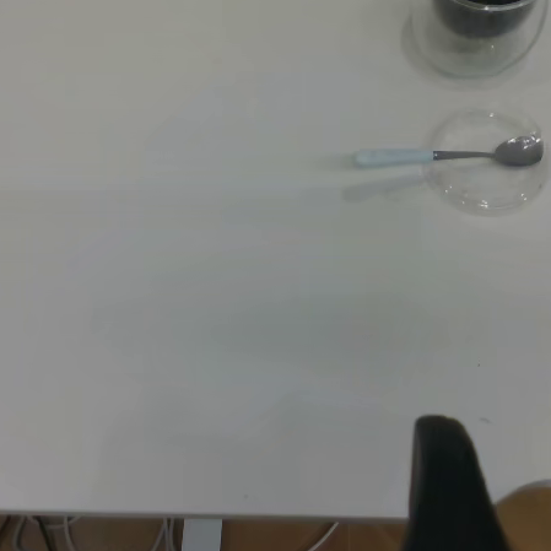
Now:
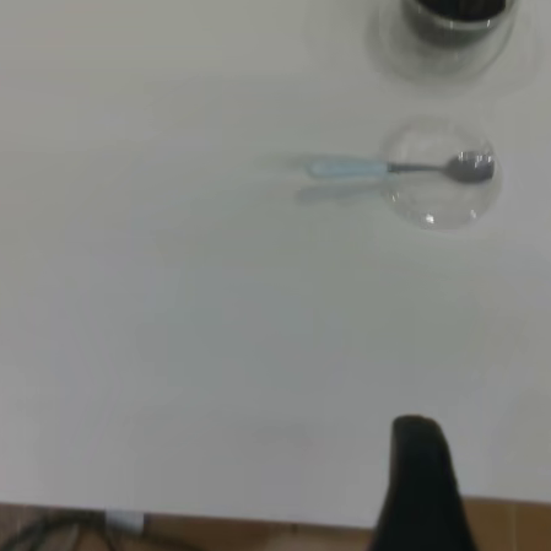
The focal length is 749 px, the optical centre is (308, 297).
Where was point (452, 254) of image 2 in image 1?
[508, 237]
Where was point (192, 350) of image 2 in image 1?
[250, 349]
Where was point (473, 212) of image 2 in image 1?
[523, 196]
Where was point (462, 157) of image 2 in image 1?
[510, 142]
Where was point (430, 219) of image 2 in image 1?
[483, 204]
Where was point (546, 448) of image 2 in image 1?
out of view
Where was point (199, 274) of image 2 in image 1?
[252, 275]
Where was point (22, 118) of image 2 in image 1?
[75, 145]
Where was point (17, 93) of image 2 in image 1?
[69, 123]
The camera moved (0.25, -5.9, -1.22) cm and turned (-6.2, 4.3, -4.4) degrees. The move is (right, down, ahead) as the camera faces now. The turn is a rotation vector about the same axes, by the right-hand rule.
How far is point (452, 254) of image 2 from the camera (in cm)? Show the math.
Same point in image 1: (508, 237)
Lens distortion: small
With the camera's turn undone = (508, 237) rotated by (6.2, -4.3, 4.4) degrees = (458, 170)
Shift in y = 170 − 254 = -84 px
Pixels from centre = 170 − 297 = -127 px
Depth = (focal length × move down − pixels from centre × move ahead) / shift = (749 × (-5.9) − (-127) × (-1.22)) / (-84) = (-4419.1 − 154.94) / (-84) = -4574.04 / (-84) = 54.5 cm
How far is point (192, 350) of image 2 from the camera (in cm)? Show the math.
Same point in image 1: (250, 349)
Lens distortion: small
With the camera's turn undone = (250, 349) rotated by (6.2, -4.3, 4.4) degrees = (192, 261)
Shift in y = 261 − 350 = -89 px
Pixels from centre = 261 − 297 = -36 px
Depth = (focal length × move down − pixels from centre × move ahead) / shift = (749 × (-5.9) − (-36) × (-1.22)) / (-89) = (-4419.1 − 43.92) / (-89) = -4463.02 / (-89) = 50.1 cm
